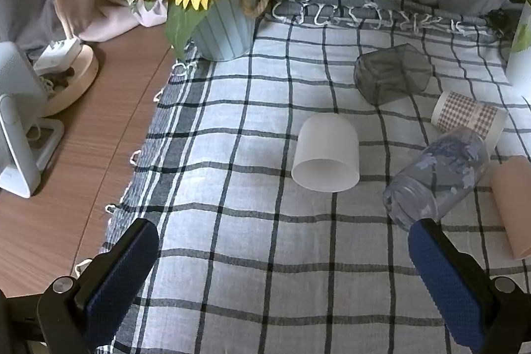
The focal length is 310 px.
<question>In pixel coordinates, is x of the sunflower vase minus x of the checked paper cup near <468, 115> negative or positive?
(A) positive (B) negative</question>
<answer>B</answer>
<question>Suppose the picture is rotated 270 degrees counterclockwise. Is the pink cup near <527, 207> then in the bottom or top half?
(A) top (B) bottom</question>
<answer>B</answer>
<question>If the pink cup near <527, 207> drifted to the right in the image, would it gain clearance from the sunflower vase?
(A) yes (B) no</question>
<answer>A</answer>
<question>If this photo were rotated a quarter turn counterclockwise, would the checked paper cup near <468, 115> end up below or above the white cup near <327, 152>?
(A) above (B) below</question>
<answer>A</answer>
<question>Suppose the photo is turned upside down. Does the sunflower vase end up nearer the bottom than the white cup near <327, 152>?
(A) no (B) yes</question>
<answer>B</answer>
